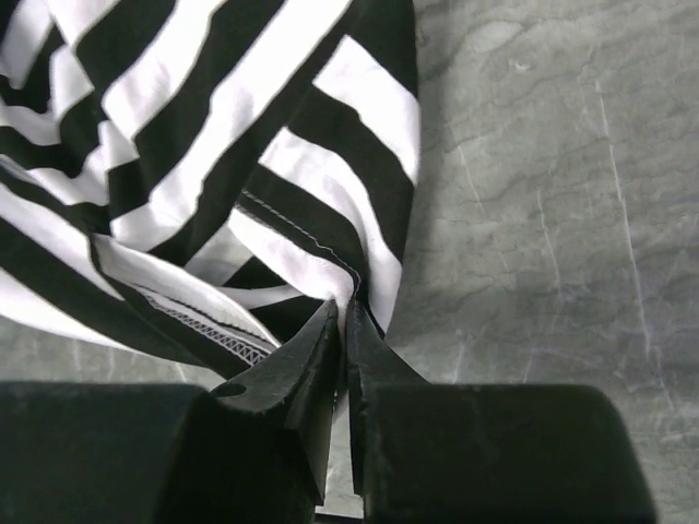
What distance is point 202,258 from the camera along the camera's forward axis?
18.8 cm

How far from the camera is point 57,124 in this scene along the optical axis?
0.646 ft

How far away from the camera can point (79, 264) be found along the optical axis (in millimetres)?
187

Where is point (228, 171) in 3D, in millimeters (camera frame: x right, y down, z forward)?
(-52, -35, 172)

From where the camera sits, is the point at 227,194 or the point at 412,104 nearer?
the point at 412,104

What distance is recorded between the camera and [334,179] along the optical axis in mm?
156

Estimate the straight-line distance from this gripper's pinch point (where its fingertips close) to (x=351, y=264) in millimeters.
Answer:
18

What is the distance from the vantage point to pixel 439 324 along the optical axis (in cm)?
16.4

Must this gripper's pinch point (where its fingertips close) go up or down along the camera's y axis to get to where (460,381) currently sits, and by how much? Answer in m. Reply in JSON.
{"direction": "down", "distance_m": 0.030}

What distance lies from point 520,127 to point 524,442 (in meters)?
0.126

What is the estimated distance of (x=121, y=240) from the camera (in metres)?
0.194

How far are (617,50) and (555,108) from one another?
22 mm

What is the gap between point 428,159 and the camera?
150mm

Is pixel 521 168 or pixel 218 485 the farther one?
pixel 521 168

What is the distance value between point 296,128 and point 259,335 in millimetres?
81

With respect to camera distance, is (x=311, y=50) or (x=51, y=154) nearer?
(x=311, y=50)

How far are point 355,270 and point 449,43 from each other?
82mm

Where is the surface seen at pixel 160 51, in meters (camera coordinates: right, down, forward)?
(-0.080, -0.084, 0.172)

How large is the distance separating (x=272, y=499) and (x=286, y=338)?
0.134 ft

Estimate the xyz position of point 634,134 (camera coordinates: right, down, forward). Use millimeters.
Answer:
(82, -37, 127)

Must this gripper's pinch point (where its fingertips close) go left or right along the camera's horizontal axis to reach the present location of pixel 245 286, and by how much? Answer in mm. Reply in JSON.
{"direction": "left", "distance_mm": 43}

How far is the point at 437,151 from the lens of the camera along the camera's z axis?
148 millimetres

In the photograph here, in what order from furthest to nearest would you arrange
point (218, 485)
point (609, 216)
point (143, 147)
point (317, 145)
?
point (143, 147) > point (317, 145) > point (609, 216) > point (218, 485)

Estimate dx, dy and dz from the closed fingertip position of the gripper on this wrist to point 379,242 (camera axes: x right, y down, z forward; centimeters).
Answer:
(1.3, -2.4, 0.1)

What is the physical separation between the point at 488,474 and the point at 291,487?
0.069m

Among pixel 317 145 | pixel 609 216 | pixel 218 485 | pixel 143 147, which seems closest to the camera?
pixel 218 485

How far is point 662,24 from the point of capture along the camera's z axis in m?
0.118
